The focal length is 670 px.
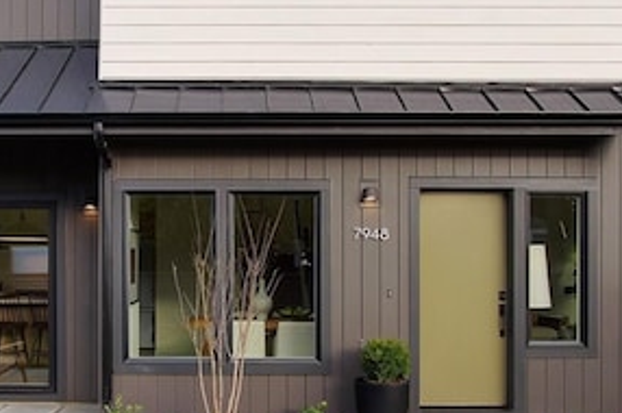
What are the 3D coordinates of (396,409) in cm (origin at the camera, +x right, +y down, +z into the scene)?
(72, 173, 567)

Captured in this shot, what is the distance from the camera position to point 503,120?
19.6 feet

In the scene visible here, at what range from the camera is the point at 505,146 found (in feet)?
21.6

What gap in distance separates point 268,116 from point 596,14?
134 inches

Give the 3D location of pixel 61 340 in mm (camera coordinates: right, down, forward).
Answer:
(-2744, 1474, 7097)

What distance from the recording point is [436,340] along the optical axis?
643cm

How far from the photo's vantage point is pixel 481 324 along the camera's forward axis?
6494mm

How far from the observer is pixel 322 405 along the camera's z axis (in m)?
5.86

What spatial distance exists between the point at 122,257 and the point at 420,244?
9.28 feet

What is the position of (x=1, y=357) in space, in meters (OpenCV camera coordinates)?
(-3.47, 1.69, 7.15)

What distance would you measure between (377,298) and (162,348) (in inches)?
82.6

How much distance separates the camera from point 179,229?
6.38 m

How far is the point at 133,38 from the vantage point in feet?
21.2

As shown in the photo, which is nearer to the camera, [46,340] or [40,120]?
[40,120]

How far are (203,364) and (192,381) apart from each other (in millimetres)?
197

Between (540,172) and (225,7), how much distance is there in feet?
11.1

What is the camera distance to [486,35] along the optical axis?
669cm

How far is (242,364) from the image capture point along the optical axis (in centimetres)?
608

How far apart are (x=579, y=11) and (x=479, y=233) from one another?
2.32 meters
